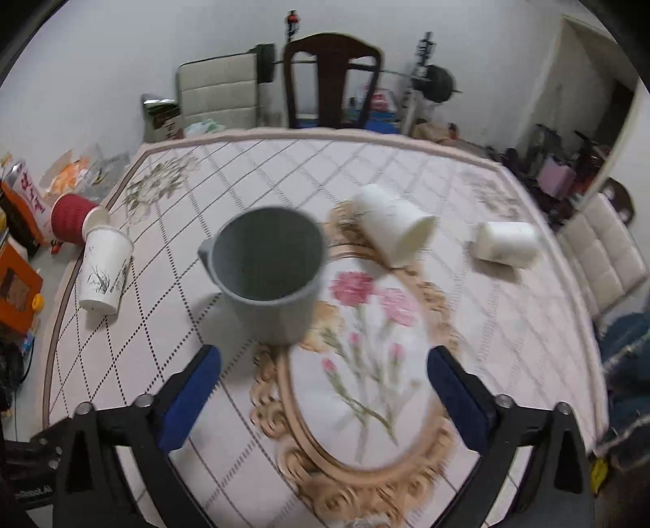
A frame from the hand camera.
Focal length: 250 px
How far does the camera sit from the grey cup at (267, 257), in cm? Its depth is about 20.4 centimeters.
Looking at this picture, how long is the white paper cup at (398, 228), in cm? Looks like 9.3 centimeters.
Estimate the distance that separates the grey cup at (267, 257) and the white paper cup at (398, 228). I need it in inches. Approximately 5.1 inches.
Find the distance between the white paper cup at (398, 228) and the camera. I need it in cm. It's roughly 24.0 centimeters from the lens.
